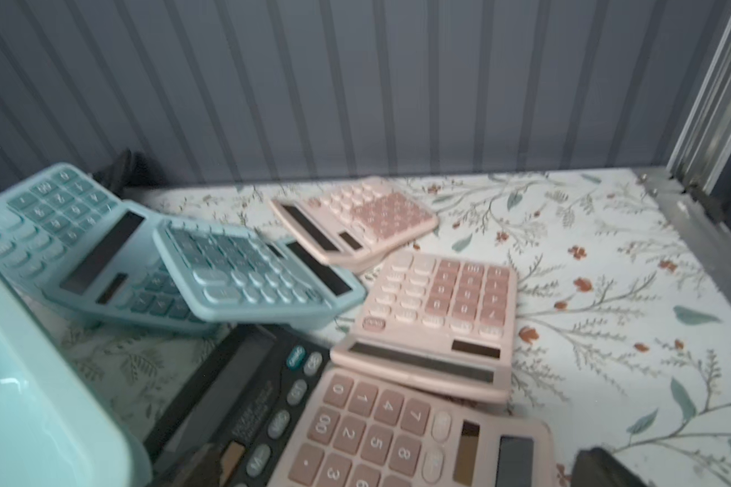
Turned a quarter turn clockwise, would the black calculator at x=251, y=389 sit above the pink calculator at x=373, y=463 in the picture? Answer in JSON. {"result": "yes"}
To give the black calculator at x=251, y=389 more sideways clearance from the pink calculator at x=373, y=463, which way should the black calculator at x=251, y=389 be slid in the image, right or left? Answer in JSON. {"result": "left"}
